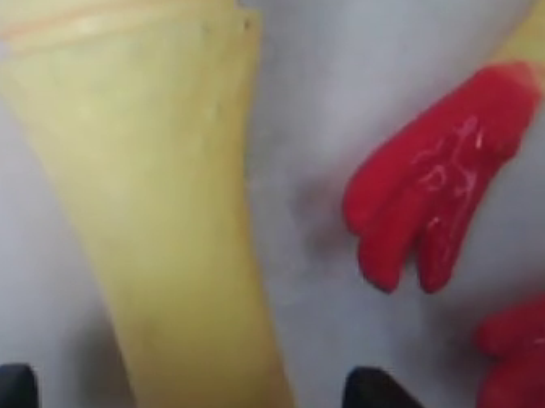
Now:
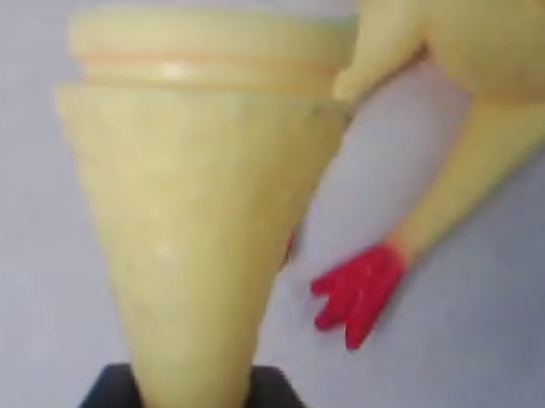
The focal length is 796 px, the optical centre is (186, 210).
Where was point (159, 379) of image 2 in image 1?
moved
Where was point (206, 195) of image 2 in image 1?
moved
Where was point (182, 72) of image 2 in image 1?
moved
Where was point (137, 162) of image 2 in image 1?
moved
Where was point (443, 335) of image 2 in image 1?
out of view
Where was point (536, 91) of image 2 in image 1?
out of view
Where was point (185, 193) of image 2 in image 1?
moved
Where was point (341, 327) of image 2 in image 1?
[488, 399]
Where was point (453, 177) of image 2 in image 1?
out of view
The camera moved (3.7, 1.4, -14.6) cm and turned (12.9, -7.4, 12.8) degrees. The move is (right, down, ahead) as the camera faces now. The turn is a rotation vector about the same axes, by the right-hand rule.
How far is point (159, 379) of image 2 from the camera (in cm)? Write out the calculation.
Match in image 1: it moved, so can't triangulate
Depth by eye ≈ 10.1 cm
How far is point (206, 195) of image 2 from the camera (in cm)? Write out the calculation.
Match in image 1: it moved, so can't triangulate
Depth by eye ≈ 9.2 cm
